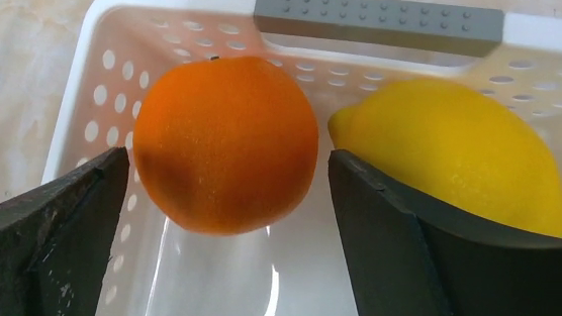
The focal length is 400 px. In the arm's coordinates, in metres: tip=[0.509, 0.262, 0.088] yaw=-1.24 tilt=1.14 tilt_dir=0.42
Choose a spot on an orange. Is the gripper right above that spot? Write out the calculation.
Orange: at (225, 136)
Where the gripper would land: (228, 160)
Offset right in the picture ~ 0.002 m
Offset up in the picture ~ 0.007 m
Picture right, in the arm's axes = (cos(yaw), sin(yaw)) = (cos(-1.24), sin(-1.24)) = (0.325, -0.946)
Picture up, in the arm's axes = (-sin(yaw), cos(yaw)) = (0.946, 0.325)
Move = offset right * picture right + offset up * picture up = 0.002 * (0.325, -0.946) + 0.007 * (0.946, 0.325) = (0.007, 0.000) m
Goal = tip + move = (0.509, 0.262) + (0.007, 0.000) = (0.516, 0.262) m
Distance to move = sqrt(0.007**2 + 0.000**2) = 0.007 m
Lined up (within 0.02 m)? 0.007 < 0.02, so yes
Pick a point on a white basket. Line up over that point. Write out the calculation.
White basket: at (271, 286)
Where the gripper would land: (228, 160)
Offset right in the picture ~ 0.009 m
Offset up in the picture ~ -0.055 m
Picture right, in the arm's axes = (cos(yaw), sin(yaw)) = (cos(-1.24), sin(-1.24)) = (0.325, -0.946)
Picture up, in the arm's axes = (-sin(yaw), cos(yaw)) = (0.946, 0.325)
Move = offset right * picture right + offset up * picture up = 0.009 * (0.325, -0.946) + (-0.055) * (0.946, 0.325) = (-0.049, -0.026) m
Goal = tip + move = (0.509, 0.262) + (-0.049, -0.026) = (0.460, 0.236) m
Distance to move = sqrt((-0.049)**2 + (-0.026)**2) = 0.055 m
Already lined up (within 0.02 m)? 0.055 >= 0.02, so no
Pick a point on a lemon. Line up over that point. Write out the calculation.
Lemon: at (439, 136)
Where the gripper would land: (228, 160)
Offset right in the picture ~ 0.074 m
Offset up in the picture ~ 0.005 m
Picture right, in the arm's axes = (cos(yaw), sin(yaw)) = (cos(-1.24), sin(-1.24)) = (0.325, -0.946)
Picture up, in the arm's axes = (-sin(yaw), cos(yaw)) = (0.946, 0.325)
Move = offset right * picture right + offset up * picture up = 0.074 * (0.325, -0.946) + 0.005 * (0.946, 0.325) = (0.029, -0.068) m
Goal = tip + move = (0.509, 0.262) + (0.029, -0.068) = (0.538, 0.194) m
Distance to move = sqrt(0.029**2 + (-0.068)**2) = 0.074 m
Already lined up (within 0.02 m)? 0.074 >= 0.02, so no
